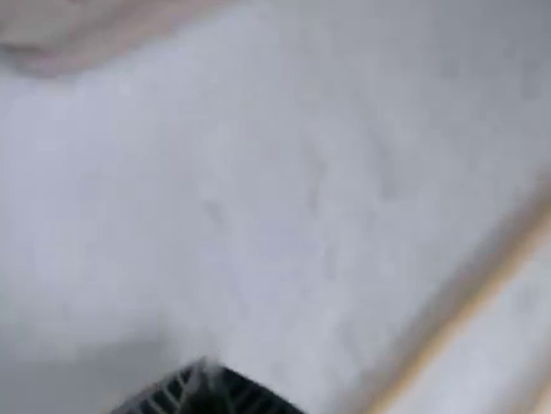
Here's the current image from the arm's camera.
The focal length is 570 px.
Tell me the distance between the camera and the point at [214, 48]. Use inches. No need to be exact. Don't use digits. five inches
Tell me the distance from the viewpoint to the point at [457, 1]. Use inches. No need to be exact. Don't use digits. five inches
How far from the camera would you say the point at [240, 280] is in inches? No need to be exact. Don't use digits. five inches
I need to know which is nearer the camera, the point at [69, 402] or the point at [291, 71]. the point at [291, 71]
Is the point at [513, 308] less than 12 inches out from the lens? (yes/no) yes
